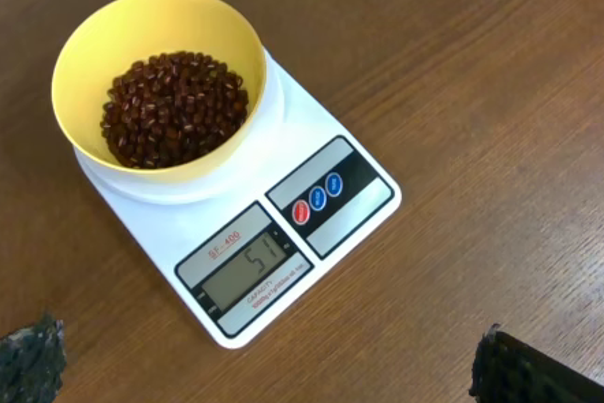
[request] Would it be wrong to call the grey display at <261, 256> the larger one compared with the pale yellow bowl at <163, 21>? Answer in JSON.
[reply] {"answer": "yes"}
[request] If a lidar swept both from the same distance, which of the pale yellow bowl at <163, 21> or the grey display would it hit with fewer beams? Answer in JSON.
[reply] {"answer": "the grey display"}
